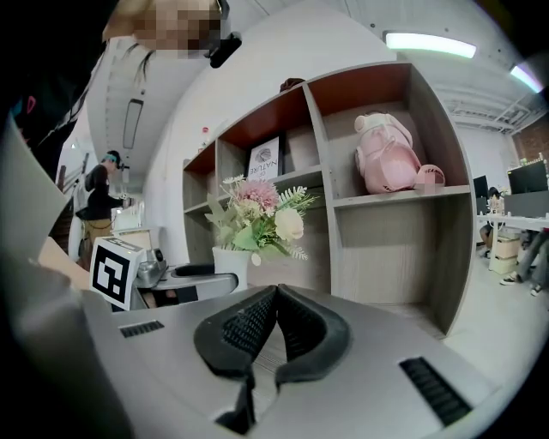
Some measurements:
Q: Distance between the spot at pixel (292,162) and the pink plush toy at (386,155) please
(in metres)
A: 0.269
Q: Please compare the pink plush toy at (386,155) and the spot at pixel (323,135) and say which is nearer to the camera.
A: pink plush toy at (386,155)
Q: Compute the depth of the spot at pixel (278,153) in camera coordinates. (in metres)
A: 0.374
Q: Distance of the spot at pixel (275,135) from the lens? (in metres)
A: 0.393
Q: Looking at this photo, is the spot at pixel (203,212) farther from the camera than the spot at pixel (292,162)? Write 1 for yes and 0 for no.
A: 1
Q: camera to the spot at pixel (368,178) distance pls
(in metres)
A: 0.202
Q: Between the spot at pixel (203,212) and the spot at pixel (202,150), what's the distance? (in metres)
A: 0.276
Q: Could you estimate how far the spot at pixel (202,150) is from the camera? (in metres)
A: 0.427
